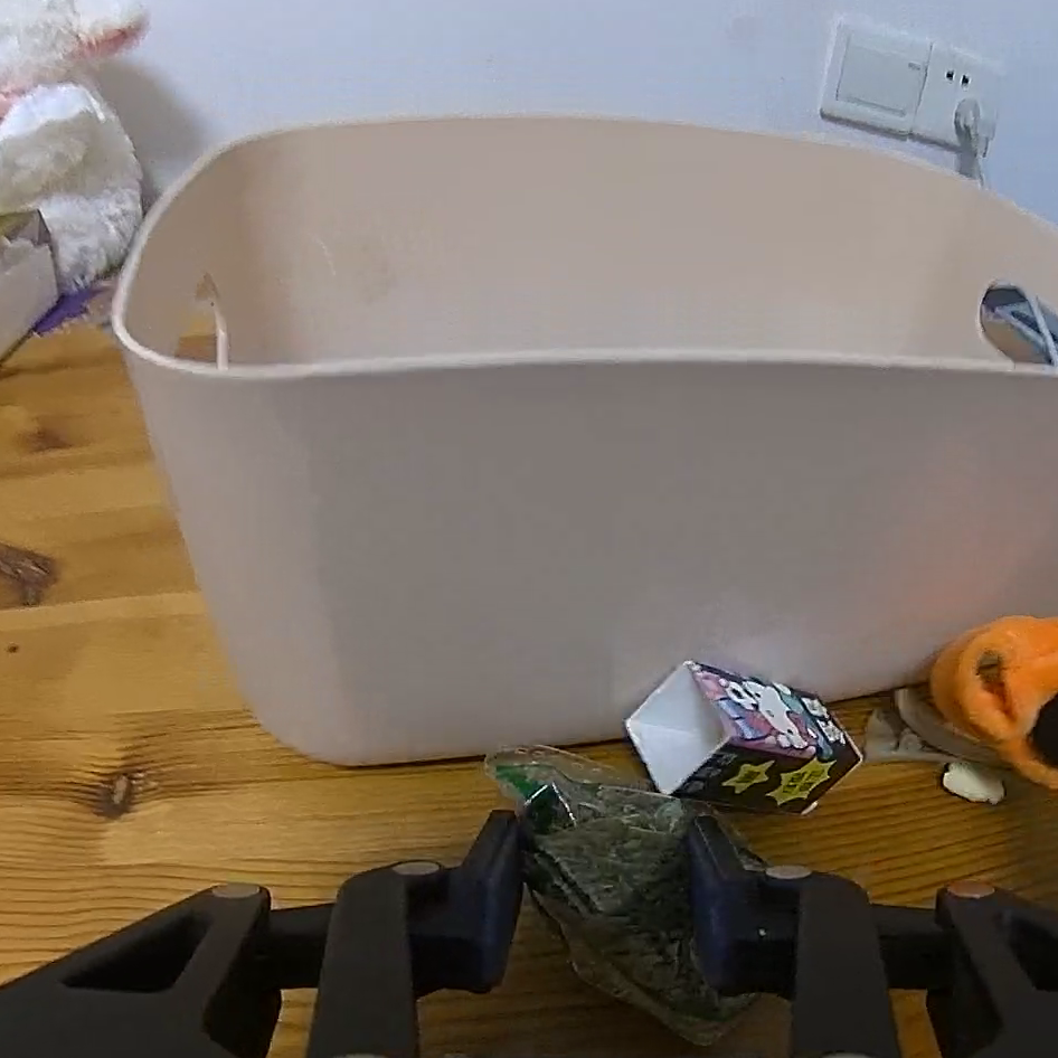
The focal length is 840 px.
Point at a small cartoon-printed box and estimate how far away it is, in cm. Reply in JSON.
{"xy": [756, 744], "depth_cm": 17.3}
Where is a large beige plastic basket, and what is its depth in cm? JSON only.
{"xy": [550, 411], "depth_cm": 12.6}
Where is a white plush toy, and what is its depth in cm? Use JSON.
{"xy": [22, 37], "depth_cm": 29.7}
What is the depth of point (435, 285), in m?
0.298
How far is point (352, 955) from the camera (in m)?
0.079
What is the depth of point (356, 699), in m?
0.175
